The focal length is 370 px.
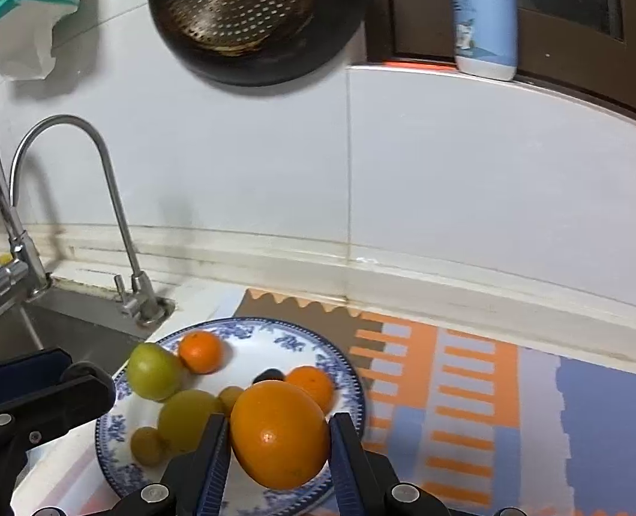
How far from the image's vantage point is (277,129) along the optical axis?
35.4cm

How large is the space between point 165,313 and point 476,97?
0.400m

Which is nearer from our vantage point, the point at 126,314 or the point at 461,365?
the point at 461,365

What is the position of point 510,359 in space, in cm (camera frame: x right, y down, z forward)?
(18.9, 8.9, 31.4)

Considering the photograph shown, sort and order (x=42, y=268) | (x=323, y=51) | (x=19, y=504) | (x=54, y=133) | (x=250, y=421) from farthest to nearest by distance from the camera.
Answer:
(x=42, y=268)
(x=54, y=133)
(x=323, y=51)
(x=19, y=504)
(x=250, y=421)

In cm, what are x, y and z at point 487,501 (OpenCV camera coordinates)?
(12.4, 15.9, 19.5)

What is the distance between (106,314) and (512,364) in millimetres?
473

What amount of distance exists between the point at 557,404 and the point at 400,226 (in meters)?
0.229

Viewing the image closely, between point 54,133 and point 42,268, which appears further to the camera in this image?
point 42,268

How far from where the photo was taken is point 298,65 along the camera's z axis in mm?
302

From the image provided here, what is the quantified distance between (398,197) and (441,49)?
0.170 meters

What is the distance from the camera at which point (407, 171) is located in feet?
1.103

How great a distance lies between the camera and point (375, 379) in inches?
11.88

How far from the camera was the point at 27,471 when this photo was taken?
0.197 m

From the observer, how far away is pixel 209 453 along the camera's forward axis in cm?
8.7

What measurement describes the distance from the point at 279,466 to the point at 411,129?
29.9 centimetres

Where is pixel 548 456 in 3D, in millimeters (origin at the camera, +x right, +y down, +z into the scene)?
(189, 144, 220)

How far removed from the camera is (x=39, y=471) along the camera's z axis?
0.651 feet

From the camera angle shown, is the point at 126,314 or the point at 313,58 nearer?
the point at 313,58

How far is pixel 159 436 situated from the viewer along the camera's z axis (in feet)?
0.723

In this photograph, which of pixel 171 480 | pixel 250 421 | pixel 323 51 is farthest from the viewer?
pixel 323 51

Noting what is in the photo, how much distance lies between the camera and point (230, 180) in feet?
1.309

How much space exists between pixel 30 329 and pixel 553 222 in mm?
647
